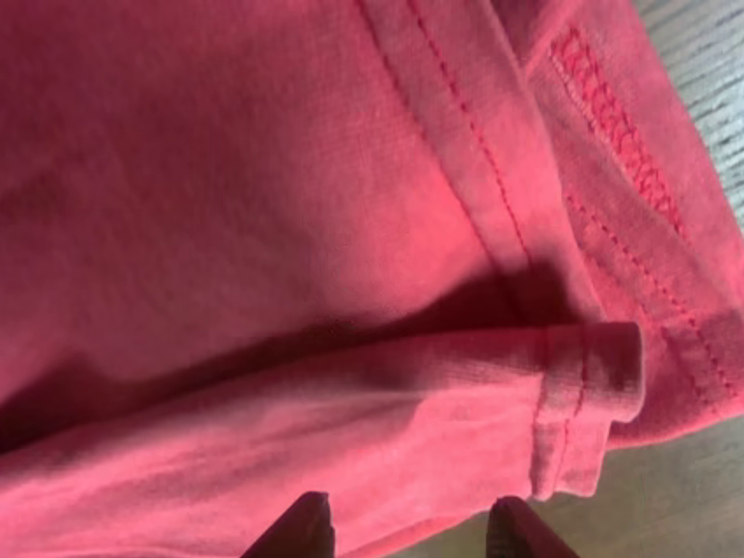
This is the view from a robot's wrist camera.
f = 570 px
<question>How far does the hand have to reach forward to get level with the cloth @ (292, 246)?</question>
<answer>2.6 centimetres</answer>
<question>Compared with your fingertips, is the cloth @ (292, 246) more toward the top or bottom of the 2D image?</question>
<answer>top</answer>
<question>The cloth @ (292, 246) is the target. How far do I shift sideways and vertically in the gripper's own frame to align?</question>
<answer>left by 2.1 centimetres and up by 3.9 centimetres</answer>
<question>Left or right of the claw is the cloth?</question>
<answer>left</answer>
